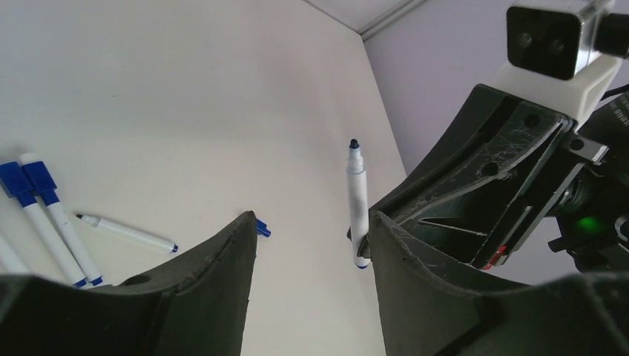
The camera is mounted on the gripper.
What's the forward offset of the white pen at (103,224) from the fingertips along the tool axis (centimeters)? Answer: 5.8
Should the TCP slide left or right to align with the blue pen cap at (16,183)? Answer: left
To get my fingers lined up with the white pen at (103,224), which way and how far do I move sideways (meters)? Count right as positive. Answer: -0.176
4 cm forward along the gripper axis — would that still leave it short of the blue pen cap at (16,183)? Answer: yes
